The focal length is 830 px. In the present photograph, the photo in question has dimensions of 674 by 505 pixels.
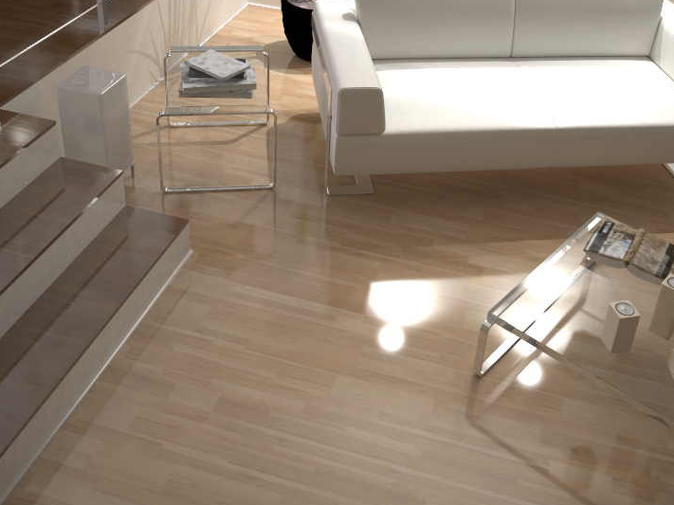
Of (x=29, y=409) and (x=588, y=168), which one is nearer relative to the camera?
(x=29, y=409)

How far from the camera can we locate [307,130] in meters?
3.85

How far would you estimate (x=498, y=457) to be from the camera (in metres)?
2.50

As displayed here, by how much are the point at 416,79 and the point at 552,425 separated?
154cm

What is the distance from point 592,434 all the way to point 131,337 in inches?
57.5

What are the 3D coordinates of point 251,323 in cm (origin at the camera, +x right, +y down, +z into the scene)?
(-28, 23, 287)

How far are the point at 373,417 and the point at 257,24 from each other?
290cm

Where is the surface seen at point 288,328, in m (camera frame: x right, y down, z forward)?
(-0.16, 0.24, 2.86)

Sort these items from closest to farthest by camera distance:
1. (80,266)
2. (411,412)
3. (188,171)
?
(411,412) < (80,266) < (188,171)

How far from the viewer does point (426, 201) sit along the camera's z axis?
3.45m

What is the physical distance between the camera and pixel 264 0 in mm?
4965

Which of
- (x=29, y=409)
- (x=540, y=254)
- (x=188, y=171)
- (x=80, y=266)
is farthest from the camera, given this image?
(x=188, y=171)

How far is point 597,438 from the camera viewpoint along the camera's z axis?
256cm

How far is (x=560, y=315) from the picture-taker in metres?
2.59

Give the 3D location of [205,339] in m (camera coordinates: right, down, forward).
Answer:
(-0.42, 0.27, 2.81)

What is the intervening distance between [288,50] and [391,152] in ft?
5.21

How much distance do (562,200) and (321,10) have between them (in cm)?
133

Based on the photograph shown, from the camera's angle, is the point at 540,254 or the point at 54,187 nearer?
the point at 54,187

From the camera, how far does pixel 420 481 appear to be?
7.97 feet

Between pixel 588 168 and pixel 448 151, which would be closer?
pixel 448 151

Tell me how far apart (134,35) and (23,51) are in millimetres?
774

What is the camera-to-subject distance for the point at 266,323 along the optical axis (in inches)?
113

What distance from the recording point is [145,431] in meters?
2.52
